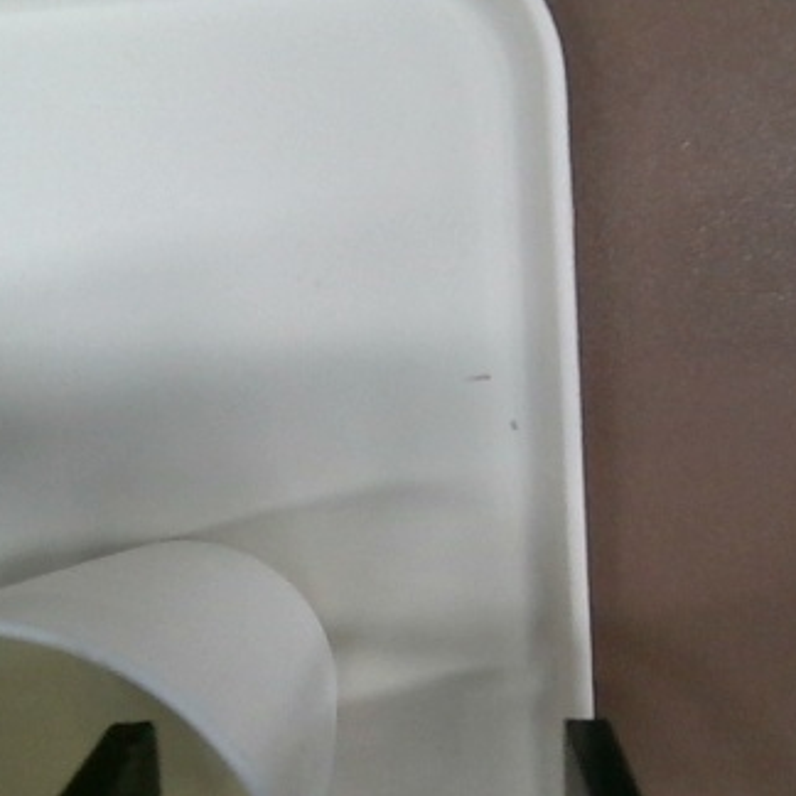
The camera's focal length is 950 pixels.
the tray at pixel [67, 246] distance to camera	7 inches
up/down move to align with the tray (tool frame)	3 inches up
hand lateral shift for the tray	2 inches to the left
